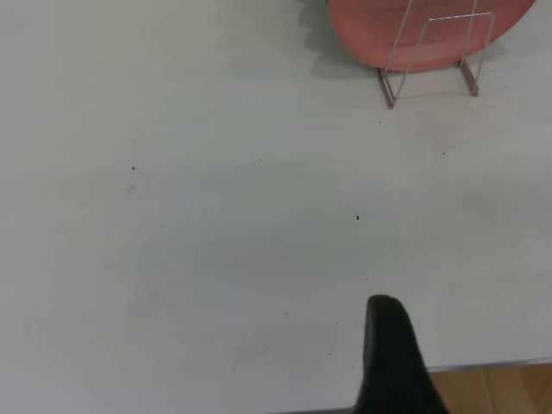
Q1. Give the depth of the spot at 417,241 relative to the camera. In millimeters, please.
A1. ~459 millimeters

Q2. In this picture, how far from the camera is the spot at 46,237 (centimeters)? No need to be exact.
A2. ~47 centimeters

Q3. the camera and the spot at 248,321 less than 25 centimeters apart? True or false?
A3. false

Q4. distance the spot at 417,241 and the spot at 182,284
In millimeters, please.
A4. ~205 millimeters

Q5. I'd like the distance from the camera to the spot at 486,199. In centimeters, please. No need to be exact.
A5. ~48 centimeters

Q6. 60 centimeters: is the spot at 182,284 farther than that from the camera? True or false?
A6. false

